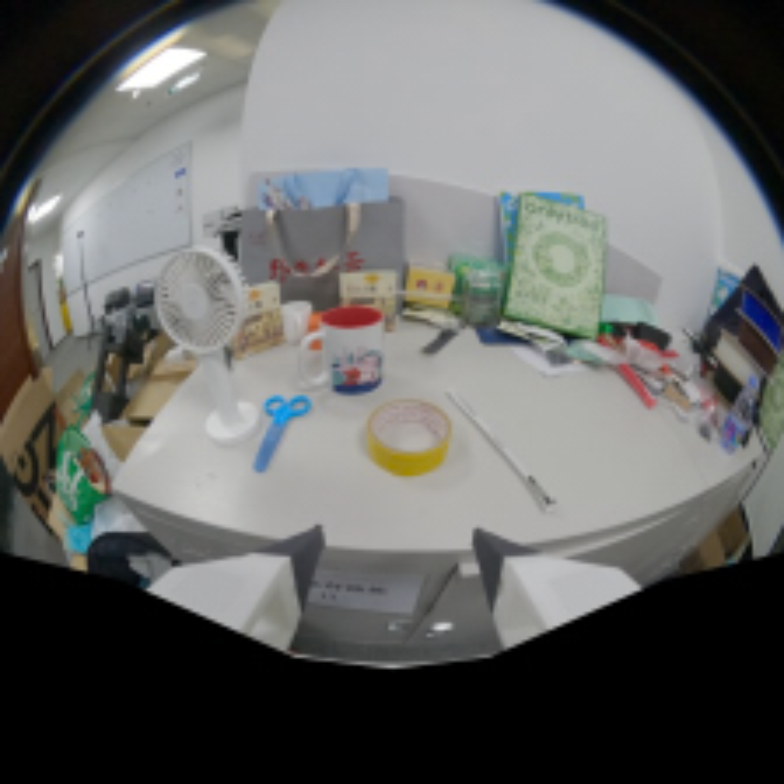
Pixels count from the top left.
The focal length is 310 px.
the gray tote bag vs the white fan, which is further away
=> gray tote bag
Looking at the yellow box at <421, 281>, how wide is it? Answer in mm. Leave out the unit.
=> 91
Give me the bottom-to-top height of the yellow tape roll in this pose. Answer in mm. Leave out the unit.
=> 31
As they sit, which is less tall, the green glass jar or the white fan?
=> green glass jar
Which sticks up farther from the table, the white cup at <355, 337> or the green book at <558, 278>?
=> green book
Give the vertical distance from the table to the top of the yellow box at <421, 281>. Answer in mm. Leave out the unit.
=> 103
